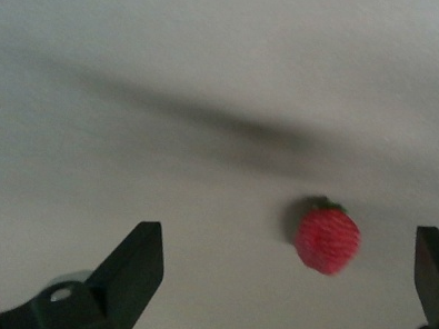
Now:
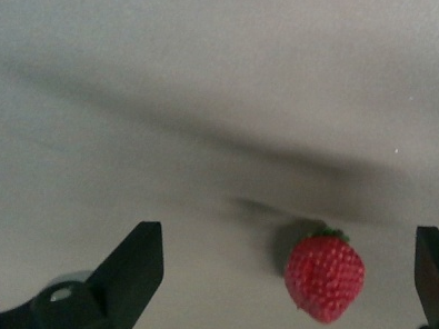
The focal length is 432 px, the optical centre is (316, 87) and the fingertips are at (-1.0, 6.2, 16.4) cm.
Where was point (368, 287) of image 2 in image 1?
[363, 248]
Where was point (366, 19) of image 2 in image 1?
[360, 31]
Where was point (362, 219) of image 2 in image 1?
[358, 195]
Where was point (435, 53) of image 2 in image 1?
[416, 59]
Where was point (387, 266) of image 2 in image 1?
[378, 233]
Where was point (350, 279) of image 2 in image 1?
[349, 241]
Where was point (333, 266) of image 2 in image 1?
[335, 231]
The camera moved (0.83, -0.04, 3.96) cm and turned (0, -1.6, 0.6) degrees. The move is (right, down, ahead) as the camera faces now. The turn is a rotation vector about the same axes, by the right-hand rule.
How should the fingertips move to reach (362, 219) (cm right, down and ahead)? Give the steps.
Match in image 1: (358, 195)
Lens distortion: small
With the camera's turn undone = (358, 195) rotated by (0, 1.6, -0.6) degrees = (371, 195)
Shift in y = 195 − 219 = -24 px
Pixels from centre = 195 − 87 = 108 px
Depth = (focal length × move down − pixels from centre × move ahead) ÷ shift = (432 × (-0.04) − 108 × 3.96) ÷ (-24) = (-17.28 − 427.68) ÷ (-24) = -444.96 ÷ (-24) = 18.5 cm
Right of the camera = (x − centre x) × depth ÷ focal length = (362 − 316) × 18.5 ÷ 432 = 2.0 cm
Down from the camera = (y − centre y) × depth ÷ focal length = (219 − 87) × 18.5 ÷ 432 = 5.7 cm
Offset = (right, down, depth) − fingertips = (2.0, 5.7, 18.5) − (-1.0, 6.2, 16.4) = (3.0, -0.5, 2.1) cm
Is that point where the fingertips would close? no
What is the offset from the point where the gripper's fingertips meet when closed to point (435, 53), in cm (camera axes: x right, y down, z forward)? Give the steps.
Match in image 1: (416, 59)
Lens distortion: small
With the camera's turn undone = (416, 59) rotated by (0, 1.6, -0.6) degrees = (428, 58)
Shift in x = 428 − 435 = -7 px, too small to triangulate
Estimated depth ≈ 16.5 cm
Right of the camera = (x − centre x) × depth ÷ focal length = (435 − 316) × 16.5 ÷ 432 = 4.5 cm
Down from the camera = (y − centre y) × depth ÷ focal length = (53 − 87) × 16.5 ÷ 432 = -1.3 cm
Offset = (right, down, depth) − fingertips = (4.5, -1.3, 16.5) − (-1.0, 6.2, 16.4) = (5.5, -7.5, 0.1) cm
Is that point where the fingertips would close? no
